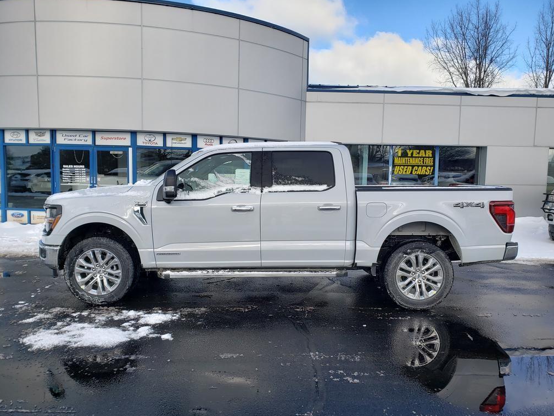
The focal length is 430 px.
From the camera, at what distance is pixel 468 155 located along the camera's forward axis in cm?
1524

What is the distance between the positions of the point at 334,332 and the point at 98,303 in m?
3.07

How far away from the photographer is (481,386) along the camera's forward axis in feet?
11.8

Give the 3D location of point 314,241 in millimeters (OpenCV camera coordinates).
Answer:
(484, 434, 5519)

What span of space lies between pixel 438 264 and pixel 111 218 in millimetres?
4270

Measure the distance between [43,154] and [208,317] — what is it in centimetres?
1079

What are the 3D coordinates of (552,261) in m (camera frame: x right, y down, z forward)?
(5.94, 1.15, 9.18)

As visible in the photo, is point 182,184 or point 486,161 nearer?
point 182,184

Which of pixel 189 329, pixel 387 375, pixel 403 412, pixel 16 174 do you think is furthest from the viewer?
pixel 16 174

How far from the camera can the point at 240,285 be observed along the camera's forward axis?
6.86 m

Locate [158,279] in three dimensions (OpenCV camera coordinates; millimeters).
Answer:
(-2001, 1204, 7194)

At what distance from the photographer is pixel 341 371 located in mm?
3854

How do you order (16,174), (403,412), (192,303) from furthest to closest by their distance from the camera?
(16,174)
(192,303)
(403,412)

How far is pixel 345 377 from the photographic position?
374cm

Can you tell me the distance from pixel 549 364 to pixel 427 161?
11.8m

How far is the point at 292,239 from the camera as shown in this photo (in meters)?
5.52

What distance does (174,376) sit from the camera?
374cm

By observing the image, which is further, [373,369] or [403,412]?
[373,369]

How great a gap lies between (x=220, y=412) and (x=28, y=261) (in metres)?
6.99

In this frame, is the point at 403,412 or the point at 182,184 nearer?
the point at 403,412

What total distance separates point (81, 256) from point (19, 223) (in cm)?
923

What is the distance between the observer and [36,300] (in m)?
5.82

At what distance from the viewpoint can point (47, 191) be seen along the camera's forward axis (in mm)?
13442
